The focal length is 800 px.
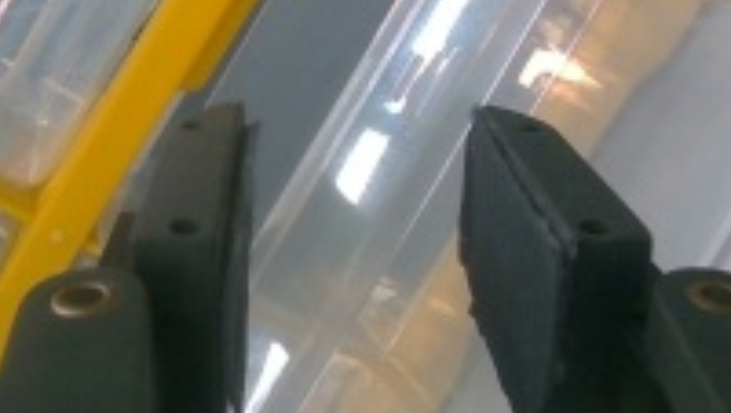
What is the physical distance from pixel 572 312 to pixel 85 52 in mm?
129

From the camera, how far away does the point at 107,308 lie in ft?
0.20

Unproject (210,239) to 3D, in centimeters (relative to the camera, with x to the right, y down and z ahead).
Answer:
(-1.3, 0.3, 6.6)

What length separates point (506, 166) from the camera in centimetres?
8.5

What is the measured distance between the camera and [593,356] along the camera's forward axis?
2.90 inches

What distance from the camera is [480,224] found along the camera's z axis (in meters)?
0.09

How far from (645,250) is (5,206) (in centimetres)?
13.6

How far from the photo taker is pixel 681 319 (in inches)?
2.52

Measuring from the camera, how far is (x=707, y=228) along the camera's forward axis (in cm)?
18.1

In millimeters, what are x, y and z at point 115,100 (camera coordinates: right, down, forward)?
(-53, -22, 162)

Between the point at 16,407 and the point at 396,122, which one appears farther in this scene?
the point at 396,122

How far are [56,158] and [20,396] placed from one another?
127mm

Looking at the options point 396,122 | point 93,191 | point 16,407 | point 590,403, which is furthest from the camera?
point 93,191

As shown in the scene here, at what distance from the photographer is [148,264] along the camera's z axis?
0.215ft

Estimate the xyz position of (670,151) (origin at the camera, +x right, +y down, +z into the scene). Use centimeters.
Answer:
(7.1, -1.3, 19.5)

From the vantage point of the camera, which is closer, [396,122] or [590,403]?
[590,403]

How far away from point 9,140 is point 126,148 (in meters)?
0.03

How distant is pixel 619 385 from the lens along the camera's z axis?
7.5 centimetres

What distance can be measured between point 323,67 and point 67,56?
6.1 centimetres

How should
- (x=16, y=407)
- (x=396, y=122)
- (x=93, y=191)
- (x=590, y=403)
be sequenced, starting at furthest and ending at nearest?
(x=93, y=191) → (x=396, y=122) → (x=590, y=403) → (x=16, y=407)

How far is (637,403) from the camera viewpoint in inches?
2.85
